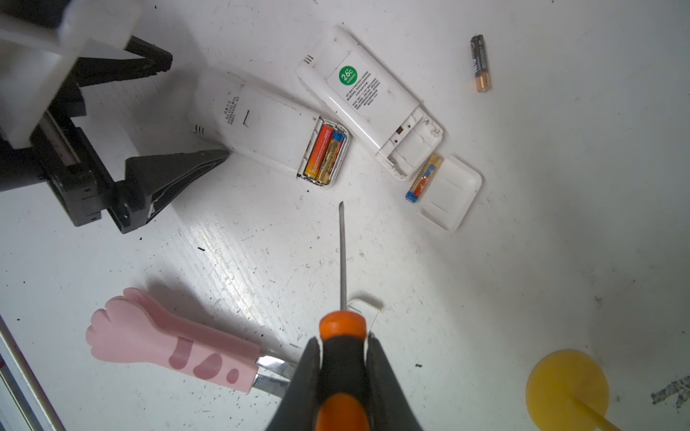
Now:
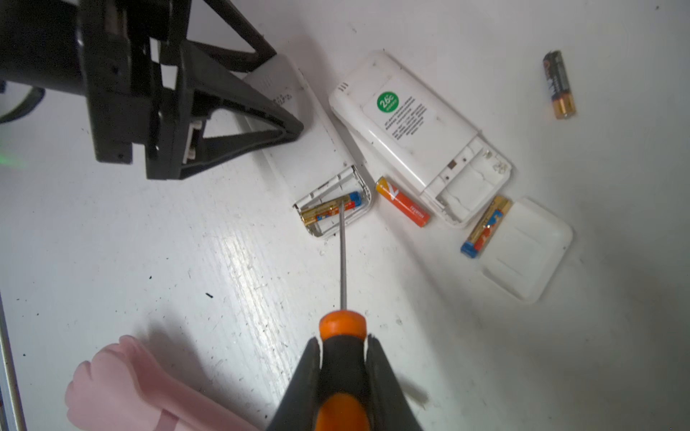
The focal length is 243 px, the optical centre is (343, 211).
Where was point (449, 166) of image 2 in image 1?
[397, 131]
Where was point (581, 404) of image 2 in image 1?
[481, 294]
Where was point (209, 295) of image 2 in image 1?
[201, 249]
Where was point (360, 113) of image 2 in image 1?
[325, 85]
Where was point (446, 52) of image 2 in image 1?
[395, 29]
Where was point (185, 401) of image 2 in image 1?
[194, 331]
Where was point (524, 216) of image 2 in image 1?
[451, 169]
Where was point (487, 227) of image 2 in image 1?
[424, 178]
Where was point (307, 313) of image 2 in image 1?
[289, 254]
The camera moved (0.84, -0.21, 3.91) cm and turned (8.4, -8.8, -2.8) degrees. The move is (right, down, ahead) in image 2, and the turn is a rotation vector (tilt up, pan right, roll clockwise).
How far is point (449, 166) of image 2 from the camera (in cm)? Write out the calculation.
Same point in image 1: (397, 131)
Lens distortion: small
Without the rotation = (397, 131) rotated by (-8.4, 8.8, 2.8) degrees = (438, 170)
Shift in x = 438 - 449 = -11 px
Pixels from centre = 438 - 343 = 95 px
Depth = (focal length * move right - pixels from centre * move ahead) / shift = (243 * 0.84 - 95 * 3.91) / (-11) = (204.12 - 371.45) / (-11) = -167.33 / (-11) = 15.2 cm
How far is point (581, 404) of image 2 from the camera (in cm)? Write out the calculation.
Same point in image 1: (481, 294)
Lens distortion: small, but non-square pixels can throw off triangulation
Depth by eye: about 14.4 cm
